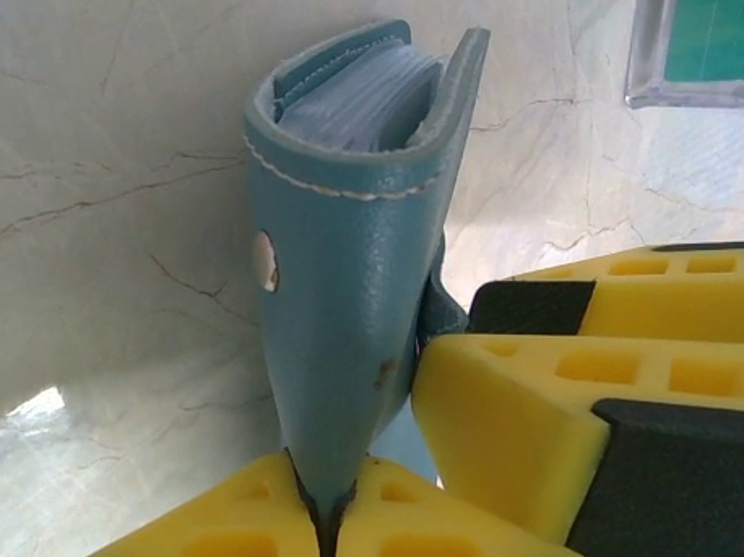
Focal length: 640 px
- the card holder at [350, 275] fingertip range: 4.1 centimeters
